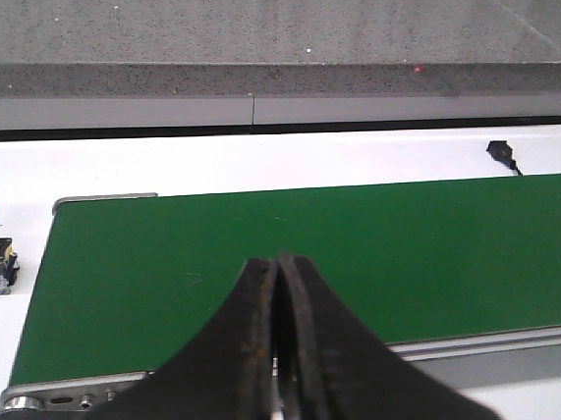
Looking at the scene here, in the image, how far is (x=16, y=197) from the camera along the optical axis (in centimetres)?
47.7

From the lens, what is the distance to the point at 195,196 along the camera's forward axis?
1.300 feet

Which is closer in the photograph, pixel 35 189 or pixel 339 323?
pixel 339 323

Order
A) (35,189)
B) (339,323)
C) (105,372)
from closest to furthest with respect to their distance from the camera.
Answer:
(339,323) → (105,372) → (35,189)

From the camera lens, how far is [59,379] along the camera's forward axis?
0.917ft

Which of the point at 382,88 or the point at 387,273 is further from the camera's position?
the point at 382,88

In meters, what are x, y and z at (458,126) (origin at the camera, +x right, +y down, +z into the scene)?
(0.232, -0.110, 0.630)

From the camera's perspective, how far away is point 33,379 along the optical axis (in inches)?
10.95

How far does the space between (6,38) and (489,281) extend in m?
0.535

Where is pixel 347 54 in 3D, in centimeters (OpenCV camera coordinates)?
(7.8, -18.2, 55.4)

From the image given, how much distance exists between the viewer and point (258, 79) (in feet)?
1.750

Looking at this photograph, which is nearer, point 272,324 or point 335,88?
point 272,324

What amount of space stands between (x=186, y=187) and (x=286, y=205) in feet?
0.501

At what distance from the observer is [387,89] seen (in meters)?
0.566

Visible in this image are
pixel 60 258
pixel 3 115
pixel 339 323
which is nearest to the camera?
pixel 339 323

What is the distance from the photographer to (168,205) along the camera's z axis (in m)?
0.387

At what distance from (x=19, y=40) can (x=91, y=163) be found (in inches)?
6.13

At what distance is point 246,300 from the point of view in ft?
0.308

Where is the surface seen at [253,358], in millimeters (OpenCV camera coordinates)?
(-4, 21, 71)

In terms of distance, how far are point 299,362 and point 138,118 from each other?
0.527 metres

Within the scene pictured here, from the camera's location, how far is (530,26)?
25.44 inches

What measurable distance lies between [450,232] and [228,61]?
0.965 feet

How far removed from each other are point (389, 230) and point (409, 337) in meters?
0.094
